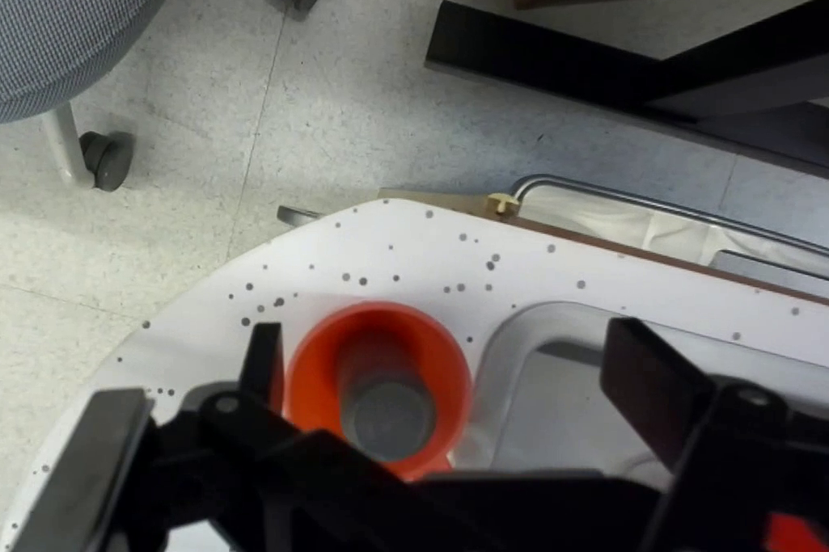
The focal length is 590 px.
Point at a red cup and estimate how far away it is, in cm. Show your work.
Pixel: (379, 356)
Edges: (302, 341), (465, 421)
Span in pixels = sqrt((465 - 302)^2 + (421 - 341)^2) = 182 px
Actual span: about 5.4 cm
Distance = focal length * actual span / span in pixels = 590 * 5.4 / 182 = 17.5 cm
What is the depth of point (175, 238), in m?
0.768
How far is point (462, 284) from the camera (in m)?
0.215
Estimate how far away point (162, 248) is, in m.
0.770
